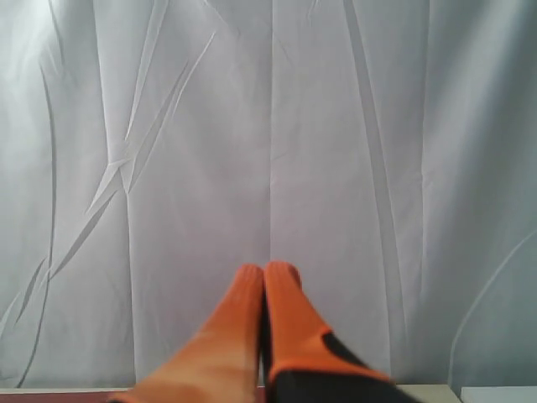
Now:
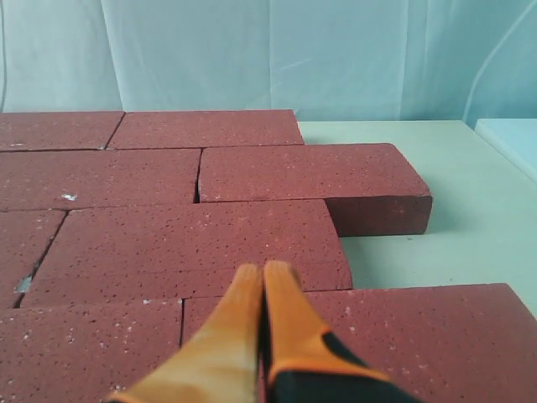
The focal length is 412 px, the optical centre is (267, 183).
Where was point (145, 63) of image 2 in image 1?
[161, 334]
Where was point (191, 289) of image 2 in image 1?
out of view
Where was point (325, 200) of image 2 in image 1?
out of view
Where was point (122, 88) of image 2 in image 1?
[137, 356]
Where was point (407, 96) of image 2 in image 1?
[394, 360]
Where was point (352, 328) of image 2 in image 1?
out of view
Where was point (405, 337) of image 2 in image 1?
out of view
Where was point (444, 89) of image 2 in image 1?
[427, 355]
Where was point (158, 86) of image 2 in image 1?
[169, 353]
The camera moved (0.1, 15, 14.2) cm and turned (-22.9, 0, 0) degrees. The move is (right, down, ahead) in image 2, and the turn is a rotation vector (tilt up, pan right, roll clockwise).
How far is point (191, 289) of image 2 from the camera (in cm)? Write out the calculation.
In image 1: out of view, so can't triangulate
Depth by eye ~ 30.0 cm
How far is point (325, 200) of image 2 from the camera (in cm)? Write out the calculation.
In image 1: out of view, so can't triangulate
Depth by eye ~ 40.4 cm
